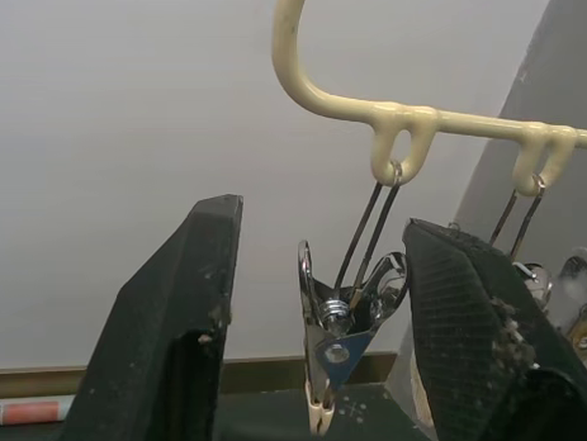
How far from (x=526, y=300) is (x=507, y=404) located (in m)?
0.016

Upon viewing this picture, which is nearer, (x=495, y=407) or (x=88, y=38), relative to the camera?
(x=495, y=407)

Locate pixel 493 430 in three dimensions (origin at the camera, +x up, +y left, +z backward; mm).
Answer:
(-28, -26, -67)

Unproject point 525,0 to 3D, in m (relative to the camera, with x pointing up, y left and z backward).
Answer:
(0.346, -0.365, -0.765)

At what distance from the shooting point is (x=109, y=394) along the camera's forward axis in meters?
0.061

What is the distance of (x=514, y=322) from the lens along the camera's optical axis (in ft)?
0.224

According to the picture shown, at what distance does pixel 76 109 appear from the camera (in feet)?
2.037

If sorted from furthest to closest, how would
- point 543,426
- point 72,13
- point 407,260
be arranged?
point 72,13
point 407,260
point 543,426

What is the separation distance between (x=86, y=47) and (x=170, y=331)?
0.618m

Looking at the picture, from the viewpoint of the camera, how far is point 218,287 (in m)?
0.070

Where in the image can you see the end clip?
(335, 337)

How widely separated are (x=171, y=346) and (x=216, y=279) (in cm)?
1.2

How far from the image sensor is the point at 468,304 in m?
0.076

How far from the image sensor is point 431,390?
0.269 ft

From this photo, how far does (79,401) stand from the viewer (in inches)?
2.47

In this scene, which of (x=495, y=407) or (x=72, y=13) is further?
(x=72, y=13)

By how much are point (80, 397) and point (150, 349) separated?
0.037ft

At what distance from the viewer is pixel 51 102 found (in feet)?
1.995
